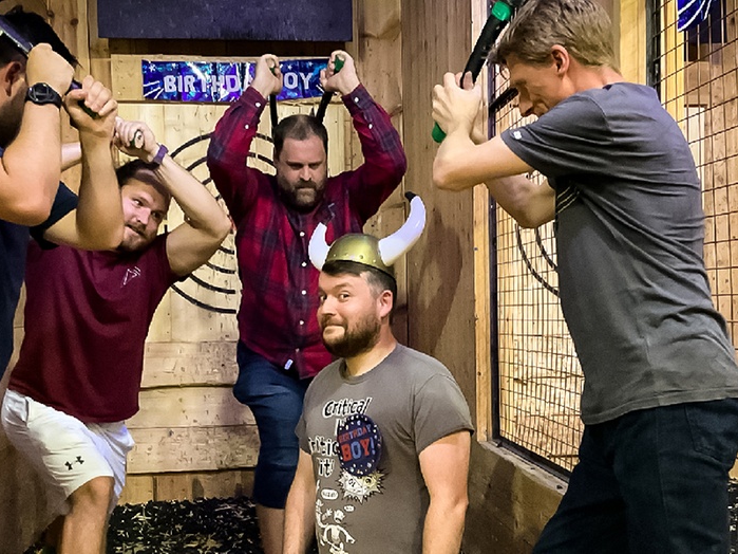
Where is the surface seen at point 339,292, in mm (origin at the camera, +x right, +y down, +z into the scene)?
(-85, 44, 2252)

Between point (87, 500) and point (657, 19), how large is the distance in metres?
2.22

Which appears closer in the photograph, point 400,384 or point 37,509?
point 400,384

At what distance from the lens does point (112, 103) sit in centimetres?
193

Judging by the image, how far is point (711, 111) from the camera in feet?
8.46

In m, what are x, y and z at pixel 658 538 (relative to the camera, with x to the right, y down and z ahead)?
(0.52, 0.47, 1.45)

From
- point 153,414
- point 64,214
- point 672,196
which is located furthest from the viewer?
point 153,414

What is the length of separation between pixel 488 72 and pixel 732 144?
47.1 inches

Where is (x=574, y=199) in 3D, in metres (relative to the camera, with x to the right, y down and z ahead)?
(0.42, -0.16, 1.63)

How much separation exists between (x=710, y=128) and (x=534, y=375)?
1.10 meters

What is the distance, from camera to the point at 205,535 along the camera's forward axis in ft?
12.5

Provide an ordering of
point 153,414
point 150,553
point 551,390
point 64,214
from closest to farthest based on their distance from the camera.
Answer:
point 64,214 → point 551,390 → point 150,553 → point 153,414

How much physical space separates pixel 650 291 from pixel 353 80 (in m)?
2.02

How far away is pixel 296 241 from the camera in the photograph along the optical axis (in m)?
3.22

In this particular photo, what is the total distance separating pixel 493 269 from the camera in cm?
314

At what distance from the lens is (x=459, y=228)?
11.1ft

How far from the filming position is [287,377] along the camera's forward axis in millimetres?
3057

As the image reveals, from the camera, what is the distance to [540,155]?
61.0 inches

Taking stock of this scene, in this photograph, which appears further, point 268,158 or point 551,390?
point 268,158

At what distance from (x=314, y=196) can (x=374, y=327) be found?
1114mm

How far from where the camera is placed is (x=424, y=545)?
1995 mm

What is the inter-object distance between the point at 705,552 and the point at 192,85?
3699 millimetres

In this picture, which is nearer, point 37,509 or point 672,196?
point 672,196
